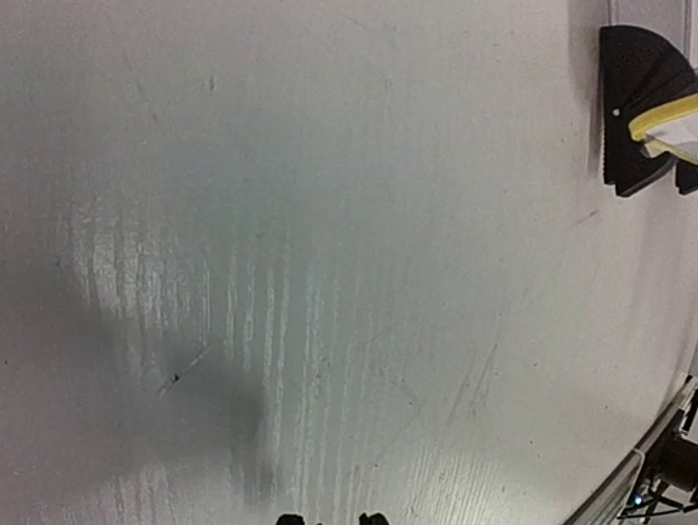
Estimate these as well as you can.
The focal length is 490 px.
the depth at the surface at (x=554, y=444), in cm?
24.9 centimeters.
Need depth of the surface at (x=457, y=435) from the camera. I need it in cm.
17.3 centimeters.
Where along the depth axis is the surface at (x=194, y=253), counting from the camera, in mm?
93 millimeters.
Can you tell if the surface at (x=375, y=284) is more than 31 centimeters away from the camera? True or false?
False.
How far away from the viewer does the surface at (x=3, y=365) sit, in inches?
2.8 inches.
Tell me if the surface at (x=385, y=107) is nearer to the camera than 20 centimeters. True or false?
True.
